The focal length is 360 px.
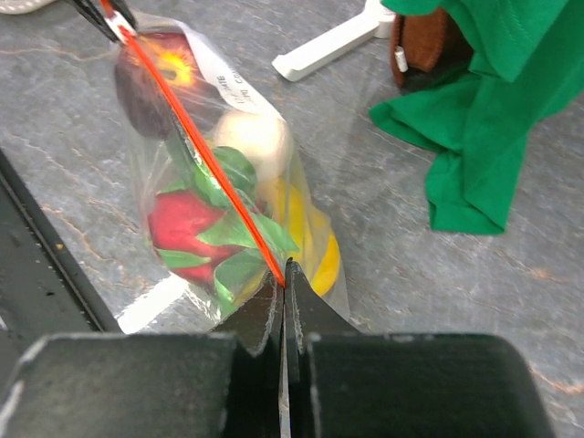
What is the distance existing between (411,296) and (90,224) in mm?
349

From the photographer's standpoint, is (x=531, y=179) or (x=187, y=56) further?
(x=531, y=179)

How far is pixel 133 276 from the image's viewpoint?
363mm

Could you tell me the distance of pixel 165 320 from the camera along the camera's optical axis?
349 millimetres

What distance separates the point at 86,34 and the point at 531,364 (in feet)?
2.174

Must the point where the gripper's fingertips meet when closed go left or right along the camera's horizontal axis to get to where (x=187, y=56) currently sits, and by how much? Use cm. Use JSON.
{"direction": "left", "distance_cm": 6.1}

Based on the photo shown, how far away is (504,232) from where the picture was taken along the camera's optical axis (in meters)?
0.400

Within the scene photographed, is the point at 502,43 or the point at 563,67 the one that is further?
the point at 563,67

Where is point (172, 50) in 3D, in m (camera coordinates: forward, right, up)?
(0.216, -0.072, 0.103)

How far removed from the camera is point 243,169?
0.670ft

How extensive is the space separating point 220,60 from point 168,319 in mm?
247

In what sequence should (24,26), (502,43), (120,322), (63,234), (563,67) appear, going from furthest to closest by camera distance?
(24,26), (63,234), (120,322), (563,67), (502,43)

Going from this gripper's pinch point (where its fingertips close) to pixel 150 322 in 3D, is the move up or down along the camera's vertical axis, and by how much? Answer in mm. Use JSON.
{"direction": "down", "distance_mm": 80}

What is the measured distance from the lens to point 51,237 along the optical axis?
1.233 feet

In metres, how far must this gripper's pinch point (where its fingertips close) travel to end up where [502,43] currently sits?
0.170

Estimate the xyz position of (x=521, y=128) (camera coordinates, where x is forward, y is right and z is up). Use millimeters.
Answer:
(311, 204, 81)

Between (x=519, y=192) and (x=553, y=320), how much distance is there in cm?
14.8

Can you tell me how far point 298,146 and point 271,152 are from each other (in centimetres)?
22.4

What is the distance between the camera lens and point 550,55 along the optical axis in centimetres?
26.1

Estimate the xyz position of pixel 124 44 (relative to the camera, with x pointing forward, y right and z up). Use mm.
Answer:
(211, -99, 105)

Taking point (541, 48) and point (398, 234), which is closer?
point (541, 48)

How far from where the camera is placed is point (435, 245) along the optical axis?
39.1 cm

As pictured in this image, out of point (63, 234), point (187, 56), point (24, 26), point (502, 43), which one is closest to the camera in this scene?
point (502, 43)

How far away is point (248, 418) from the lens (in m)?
0.048

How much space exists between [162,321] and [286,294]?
0.280 m

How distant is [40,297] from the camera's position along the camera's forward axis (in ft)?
1.148

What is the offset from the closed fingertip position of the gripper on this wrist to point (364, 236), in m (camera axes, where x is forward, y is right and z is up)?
(0.241, 0.083, 0.002)
